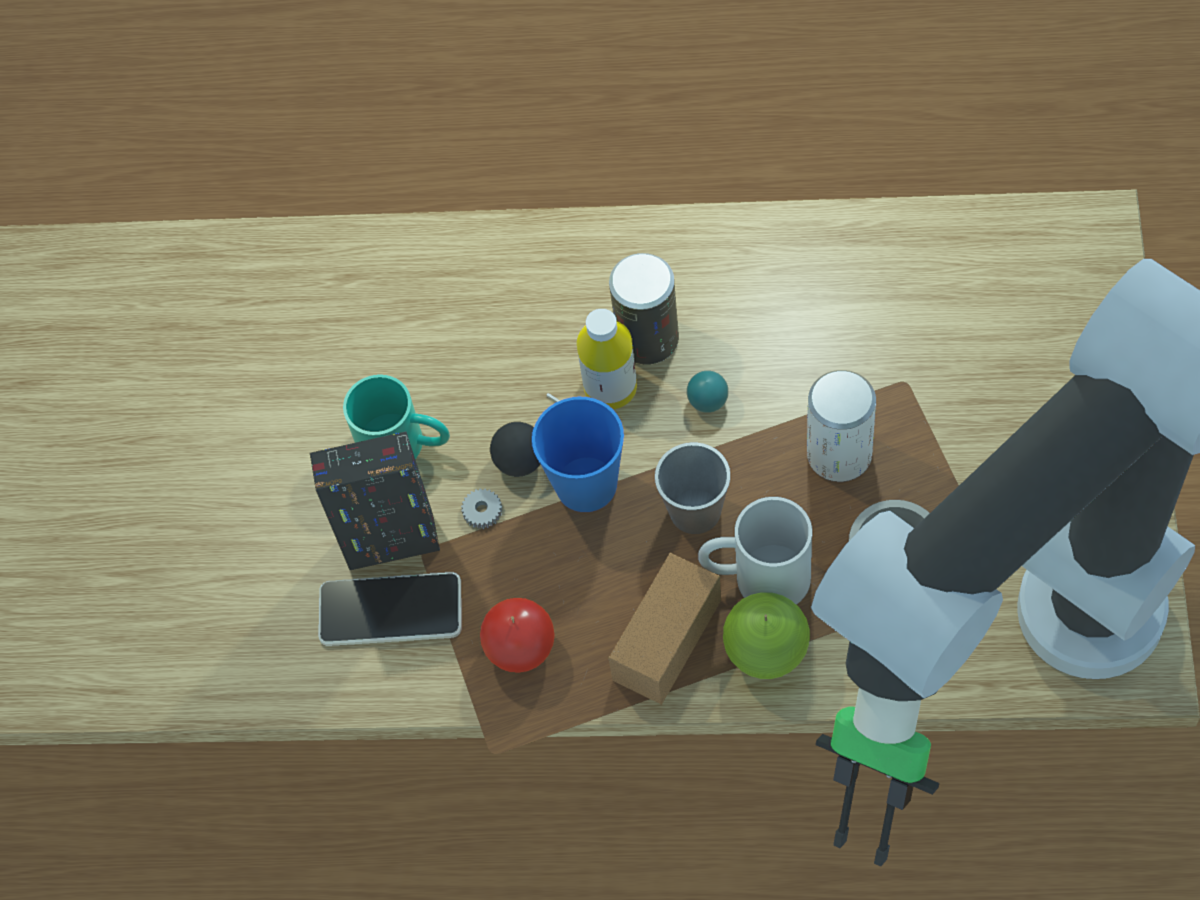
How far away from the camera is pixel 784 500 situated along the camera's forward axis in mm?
2136

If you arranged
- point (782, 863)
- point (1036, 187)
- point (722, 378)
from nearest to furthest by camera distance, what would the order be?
point (722, 378) → point (782, 863) → point (1036, 187)

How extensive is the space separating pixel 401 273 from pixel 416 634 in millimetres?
429

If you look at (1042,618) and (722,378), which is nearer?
(1042,618)

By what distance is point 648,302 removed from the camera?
7.324ft

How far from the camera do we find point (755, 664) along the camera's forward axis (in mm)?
2117

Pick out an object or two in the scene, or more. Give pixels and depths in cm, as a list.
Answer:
- cup (580,451): 228.0 cm
- can (646,306): 223.3 cm

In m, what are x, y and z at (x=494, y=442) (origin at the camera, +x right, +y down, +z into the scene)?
(-0.107, -0.008, 2.257)

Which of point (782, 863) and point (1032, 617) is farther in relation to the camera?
point (782, 863)

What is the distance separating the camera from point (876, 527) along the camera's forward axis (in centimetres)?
183.1

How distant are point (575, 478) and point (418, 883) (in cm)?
86.3

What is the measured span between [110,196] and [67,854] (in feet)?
3.35

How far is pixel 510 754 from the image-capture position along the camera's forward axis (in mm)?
2893

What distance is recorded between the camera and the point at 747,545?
2.20 m

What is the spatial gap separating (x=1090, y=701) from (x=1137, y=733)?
0.75 meters

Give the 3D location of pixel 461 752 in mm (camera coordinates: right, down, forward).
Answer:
(-180, 394, 2899)

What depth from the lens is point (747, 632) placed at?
2.11 m

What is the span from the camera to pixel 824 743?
1944 millimetres
